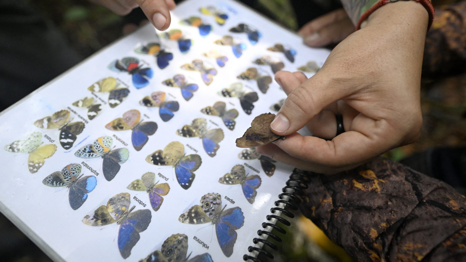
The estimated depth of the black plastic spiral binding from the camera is 202 mm.
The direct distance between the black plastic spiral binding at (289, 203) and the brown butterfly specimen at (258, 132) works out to 52 mm.
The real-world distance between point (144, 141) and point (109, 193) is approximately 45 mm.
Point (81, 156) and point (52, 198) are 32 mm apart.
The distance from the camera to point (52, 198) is 189 mm.
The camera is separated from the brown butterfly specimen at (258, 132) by 201 mm.
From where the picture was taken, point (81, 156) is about 208 mm away.
